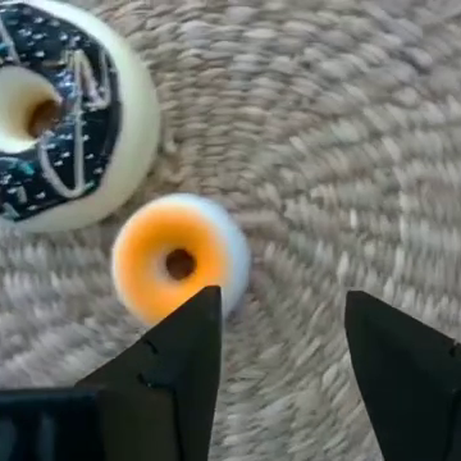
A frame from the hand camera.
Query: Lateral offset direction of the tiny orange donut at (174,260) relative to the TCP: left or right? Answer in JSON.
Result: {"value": "left"}
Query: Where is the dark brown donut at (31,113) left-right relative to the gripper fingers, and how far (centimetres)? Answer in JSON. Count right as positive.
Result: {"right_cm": -9.1}
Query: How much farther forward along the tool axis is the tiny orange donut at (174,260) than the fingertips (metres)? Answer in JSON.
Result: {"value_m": 0.044}
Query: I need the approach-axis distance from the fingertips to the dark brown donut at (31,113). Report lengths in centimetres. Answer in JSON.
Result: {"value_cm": 6.1}
